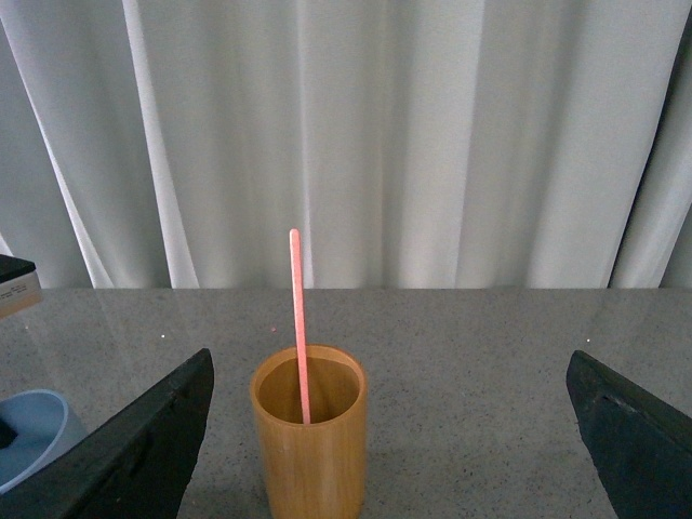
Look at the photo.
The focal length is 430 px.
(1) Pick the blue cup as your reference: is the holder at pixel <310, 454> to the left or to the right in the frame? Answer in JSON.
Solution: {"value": "right"}
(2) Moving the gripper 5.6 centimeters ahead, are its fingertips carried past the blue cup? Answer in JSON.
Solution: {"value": false}
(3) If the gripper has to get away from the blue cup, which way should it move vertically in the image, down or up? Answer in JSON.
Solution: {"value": "up"}
